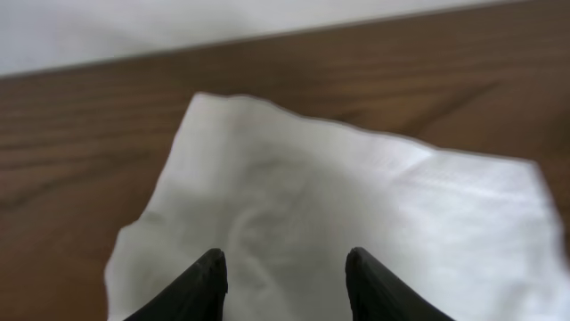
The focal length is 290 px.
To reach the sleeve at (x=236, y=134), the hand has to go left.
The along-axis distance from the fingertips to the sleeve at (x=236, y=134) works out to 6.6 cm.
